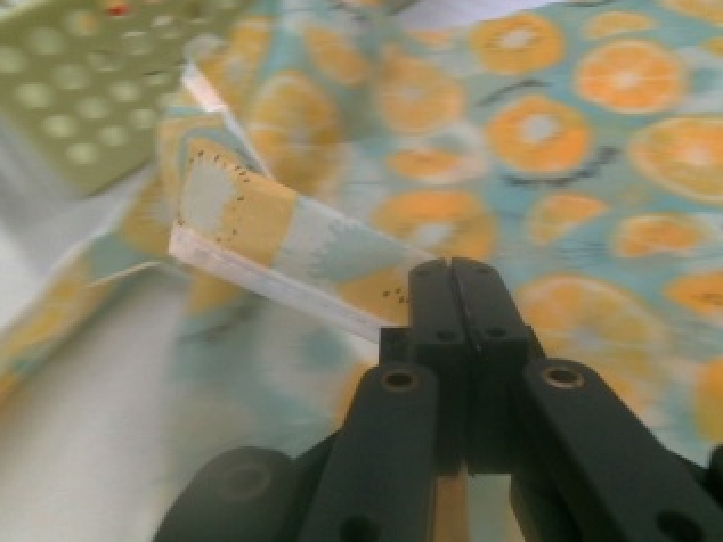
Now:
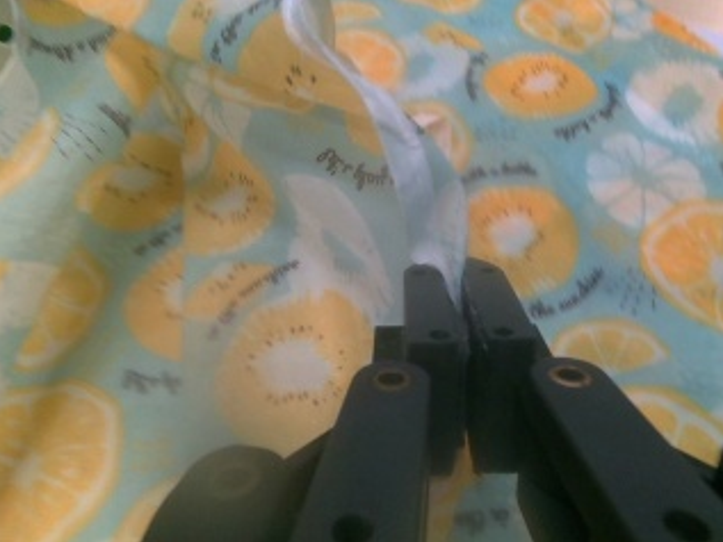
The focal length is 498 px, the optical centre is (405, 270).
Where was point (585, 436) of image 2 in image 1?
on the gripper
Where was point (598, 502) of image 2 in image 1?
on the gripper
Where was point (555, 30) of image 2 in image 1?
out of view
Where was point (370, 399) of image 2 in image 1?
on the gripper
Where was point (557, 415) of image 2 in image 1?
on the gripper
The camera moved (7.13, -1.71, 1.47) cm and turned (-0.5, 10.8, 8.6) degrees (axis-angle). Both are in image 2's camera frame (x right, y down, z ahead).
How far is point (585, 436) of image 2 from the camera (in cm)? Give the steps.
In image 1: it moves with the camera, so can't triangulate
Depth by eye ≈ 5.7 cm
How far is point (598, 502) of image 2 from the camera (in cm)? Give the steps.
In image 1: it moves with the camera, so can't triangulate
Depth by eye ≈ 5.0 cm
